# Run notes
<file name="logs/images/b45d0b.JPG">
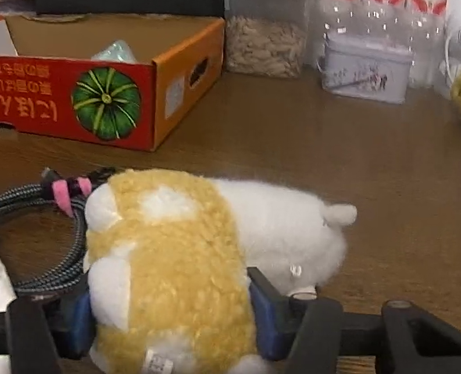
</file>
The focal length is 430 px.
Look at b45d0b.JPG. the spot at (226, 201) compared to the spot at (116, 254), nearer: The spot at (116, 254)
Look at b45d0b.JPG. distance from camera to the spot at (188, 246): 4.4 inches
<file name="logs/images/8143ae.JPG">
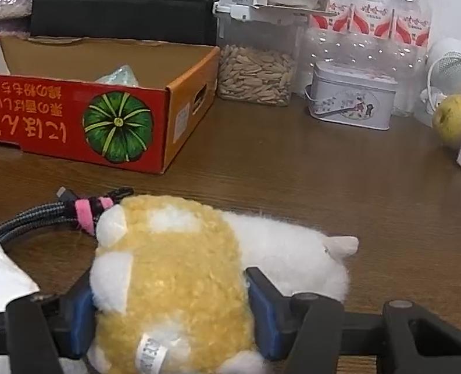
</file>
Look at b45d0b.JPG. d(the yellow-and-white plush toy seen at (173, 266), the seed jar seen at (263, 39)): 17.5 inches
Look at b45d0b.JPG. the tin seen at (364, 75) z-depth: 18.5 inches
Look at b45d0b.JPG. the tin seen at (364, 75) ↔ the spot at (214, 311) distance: 17.0 inches
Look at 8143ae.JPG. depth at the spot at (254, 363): 4.0 inches
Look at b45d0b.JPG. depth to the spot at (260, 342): 4.0 inches
